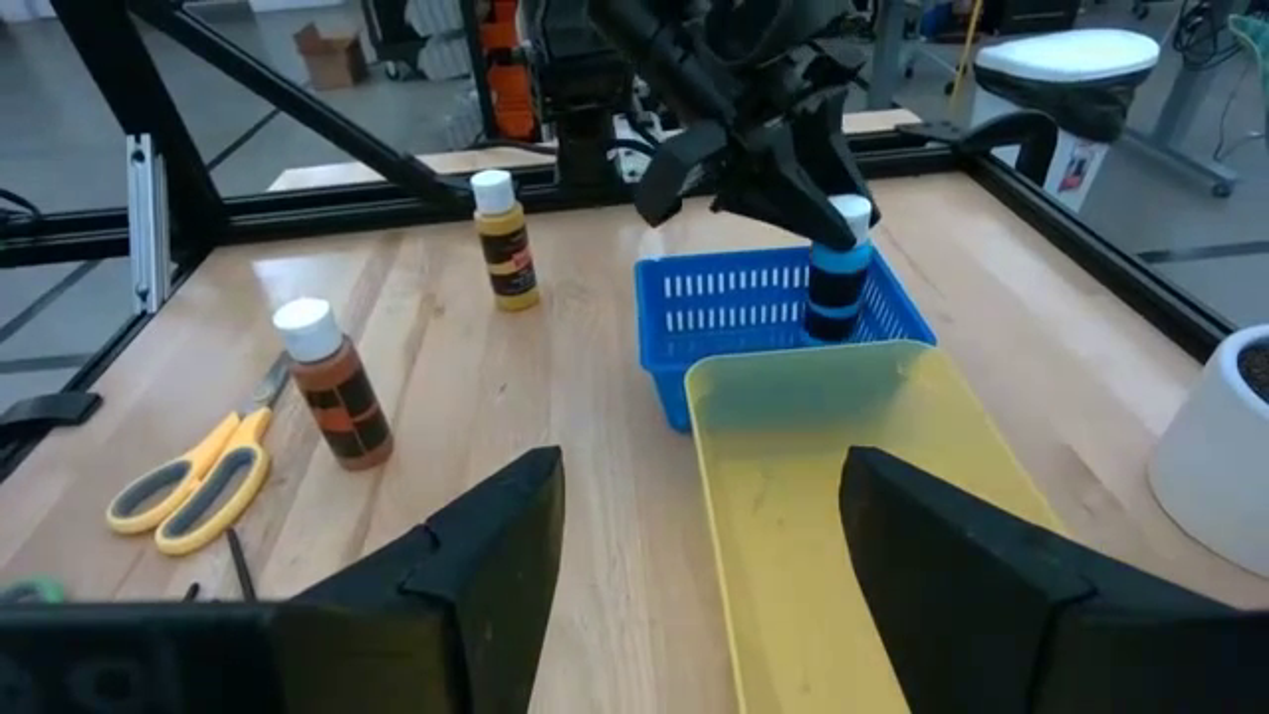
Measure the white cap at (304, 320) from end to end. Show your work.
Real size ≈ 3.4 cm
Edge pixels: (294, 299), (323, 358)
Apparent size = √((323 − 294)² + (358 − 299)²) = 66 px
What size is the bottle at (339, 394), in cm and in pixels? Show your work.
Real size ≈ 10.1 cm
Edge pixels: (293, 302), (375, 465)
Apparent size = √((375 − 293)² + (465 − 302)²) = 182 px
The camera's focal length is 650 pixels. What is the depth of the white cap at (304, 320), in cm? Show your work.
Depth = focal length × real size ÷ apparent size = 650 × 3.4 ÷ 66 = 33.5 cm
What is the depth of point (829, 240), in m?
0.35
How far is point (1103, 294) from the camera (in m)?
0.45
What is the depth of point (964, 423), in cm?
28.7
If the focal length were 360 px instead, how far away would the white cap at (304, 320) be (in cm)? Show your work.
Depth = focal length × real size ÷ apparent size = 360 × 3.4 ÷ 66 = 18.5 cm
